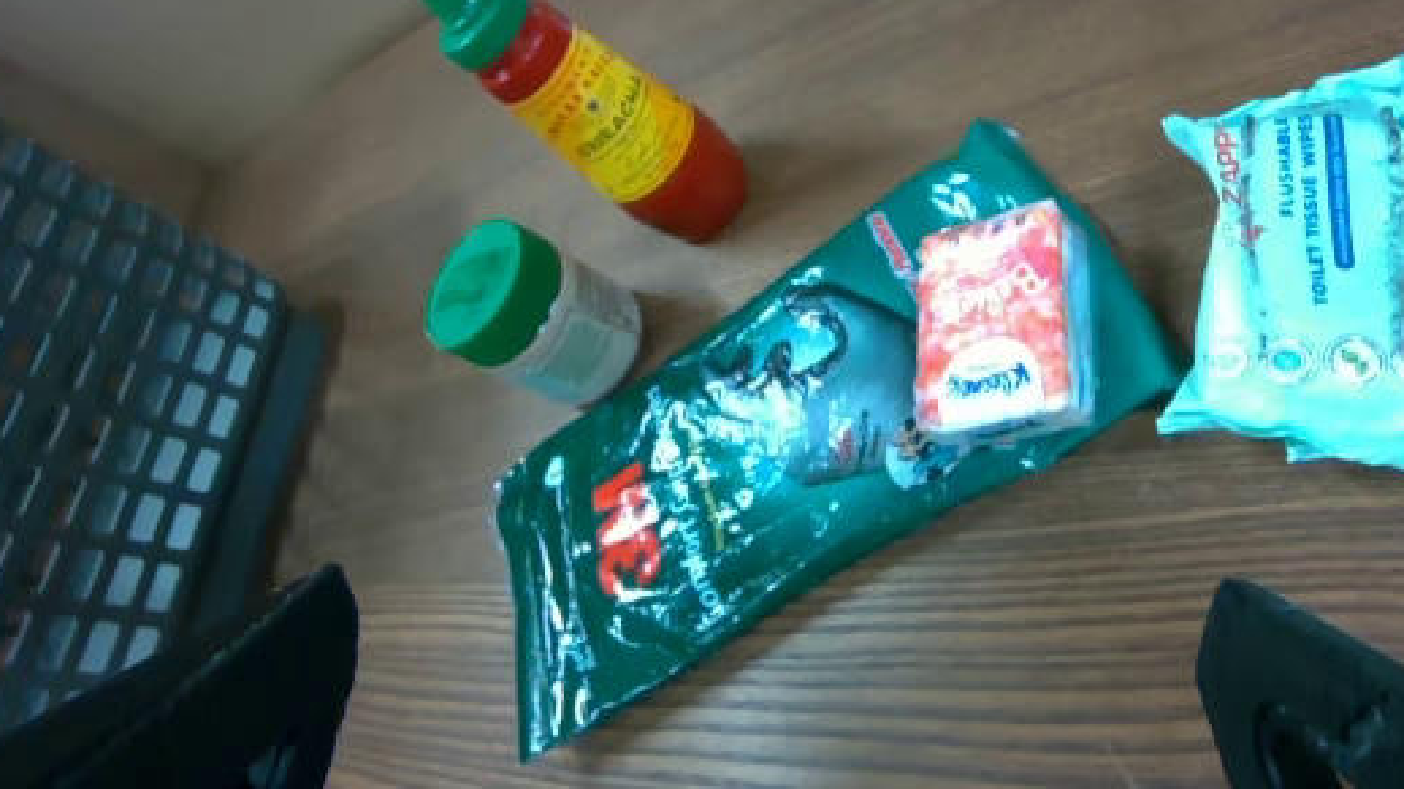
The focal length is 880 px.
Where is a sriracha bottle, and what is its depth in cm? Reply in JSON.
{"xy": [638, 139], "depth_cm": 38.6}
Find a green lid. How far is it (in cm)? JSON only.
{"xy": [500, 277], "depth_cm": 38.3}
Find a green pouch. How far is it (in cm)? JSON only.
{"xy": [746, 473], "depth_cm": 34.9}
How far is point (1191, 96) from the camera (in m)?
0.321
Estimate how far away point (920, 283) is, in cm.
31.3
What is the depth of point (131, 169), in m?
0.928
